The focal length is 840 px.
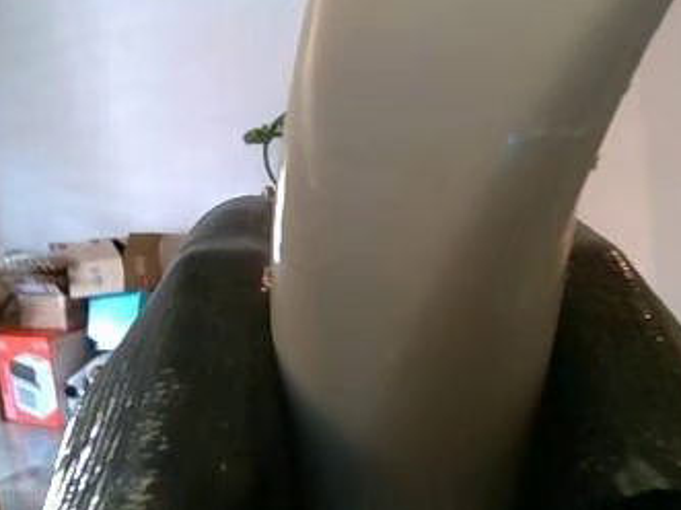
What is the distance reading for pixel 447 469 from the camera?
0.06 m

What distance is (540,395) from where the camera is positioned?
63 mm

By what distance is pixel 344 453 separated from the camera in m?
0.06

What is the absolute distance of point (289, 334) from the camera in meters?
0.06

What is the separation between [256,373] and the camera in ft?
0.21

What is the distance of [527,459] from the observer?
65 millimetres

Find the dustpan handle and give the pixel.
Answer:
[484,163]
